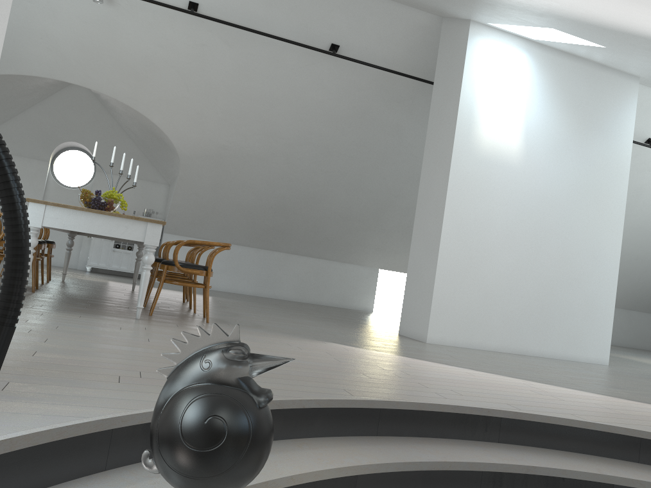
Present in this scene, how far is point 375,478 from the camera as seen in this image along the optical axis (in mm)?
2378

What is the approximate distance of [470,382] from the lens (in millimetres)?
3902

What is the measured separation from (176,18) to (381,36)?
8.72 feet

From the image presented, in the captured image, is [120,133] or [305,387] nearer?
[305,387]

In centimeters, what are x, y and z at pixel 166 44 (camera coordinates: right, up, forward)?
(-208, 262, 739)

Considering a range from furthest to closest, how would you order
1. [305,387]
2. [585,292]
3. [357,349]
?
1. [585,292]
2. [357,349]
3. [305,387]

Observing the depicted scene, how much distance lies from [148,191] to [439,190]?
645cm

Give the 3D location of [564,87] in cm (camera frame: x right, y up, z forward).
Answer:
(301, 198, 712)

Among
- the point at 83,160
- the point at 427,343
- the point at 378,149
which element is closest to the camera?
the point at 427,343

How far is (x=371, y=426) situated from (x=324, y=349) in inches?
67.1

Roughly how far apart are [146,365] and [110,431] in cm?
94

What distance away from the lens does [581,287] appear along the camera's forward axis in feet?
23.6

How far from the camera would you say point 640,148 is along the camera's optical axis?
9570 mm

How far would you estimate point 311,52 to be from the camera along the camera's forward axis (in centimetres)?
763

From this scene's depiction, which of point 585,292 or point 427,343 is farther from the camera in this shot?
point 585,292

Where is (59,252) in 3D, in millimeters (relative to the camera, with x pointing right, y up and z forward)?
(-4961, -154, 10625)

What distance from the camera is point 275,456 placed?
7.47ft

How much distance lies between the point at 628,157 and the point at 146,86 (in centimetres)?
659

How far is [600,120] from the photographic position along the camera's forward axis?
24.0 ft

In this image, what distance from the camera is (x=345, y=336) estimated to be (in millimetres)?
5781

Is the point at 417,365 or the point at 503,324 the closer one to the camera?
the point at 417,365

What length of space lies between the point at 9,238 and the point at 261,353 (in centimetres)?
339

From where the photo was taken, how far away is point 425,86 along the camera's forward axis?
8228mm
